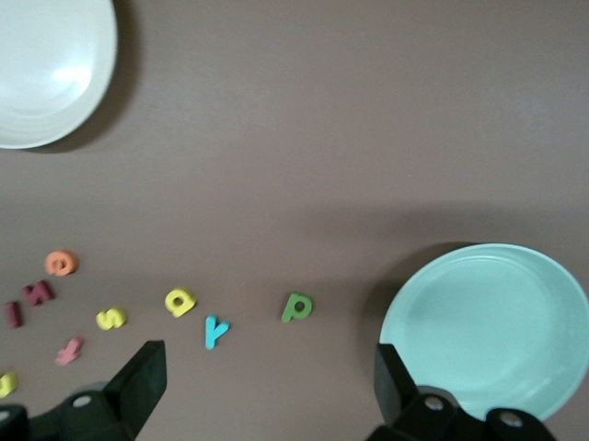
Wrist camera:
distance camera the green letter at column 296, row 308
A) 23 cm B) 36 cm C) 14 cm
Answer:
B)
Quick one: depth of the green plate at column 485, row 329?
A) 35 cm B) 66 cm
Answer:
A)
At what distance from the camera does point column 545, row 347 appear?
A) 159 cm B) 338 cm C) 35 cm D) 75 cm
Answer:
C)
